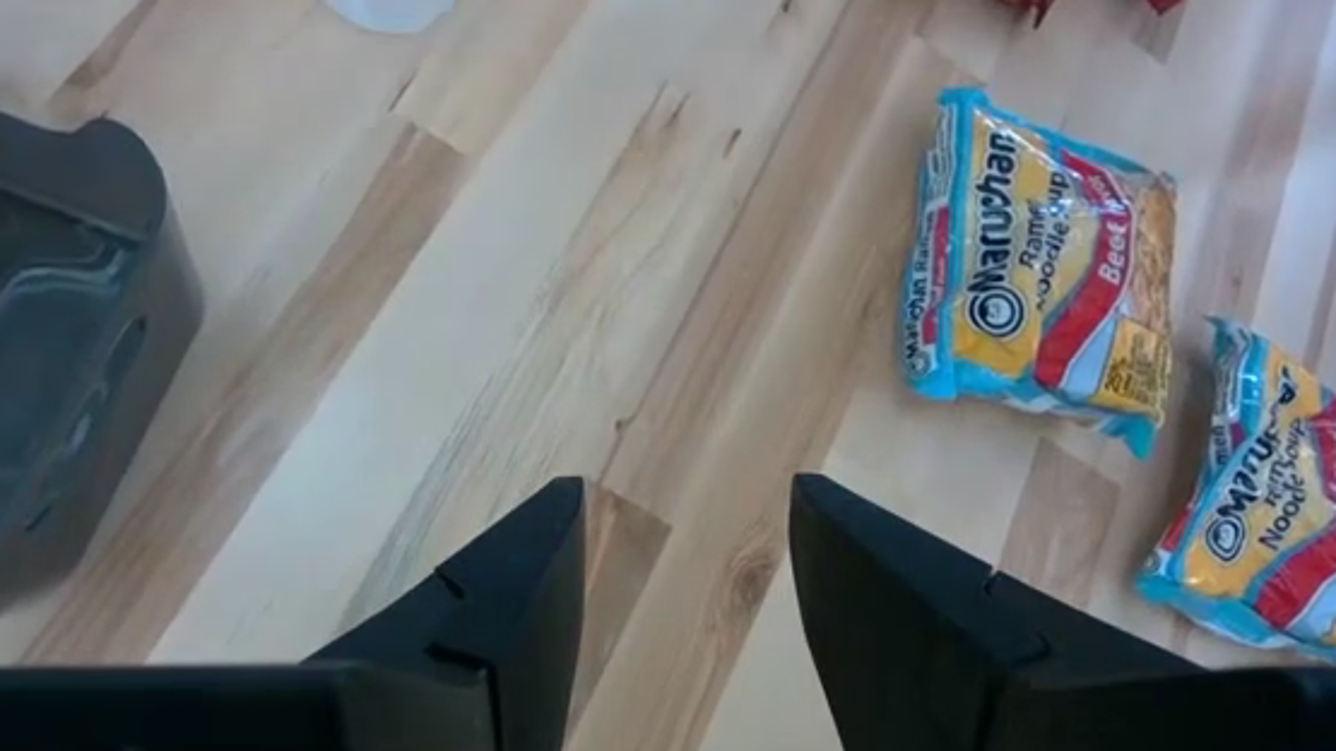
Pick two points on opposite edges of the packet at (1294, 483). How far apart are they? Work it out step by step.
Real span ≈ 12.1 cm
Opposite edges: (1249, 644), (1323, 385)
Span in pixels = √((1323 − 1249)² + (644 − 385)²) = 269 px
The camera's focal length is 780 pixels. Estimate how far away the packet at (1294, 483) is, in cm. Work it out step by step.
Distance from the camera = focal length × real span ÷ span in pixels = 780 × 12.1 ÷ 269 = 35.1 cm
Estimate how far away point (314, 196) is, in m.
0.282
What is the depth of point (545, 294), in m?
0.297
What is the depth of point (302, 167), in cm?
28.3
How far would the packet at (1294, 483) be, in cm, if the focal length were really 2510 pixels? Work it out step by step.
Distance from the camera = focal length × real span ÷ span in pixels = 2510 × 12.1 ÷ 269 = 112.9 cm
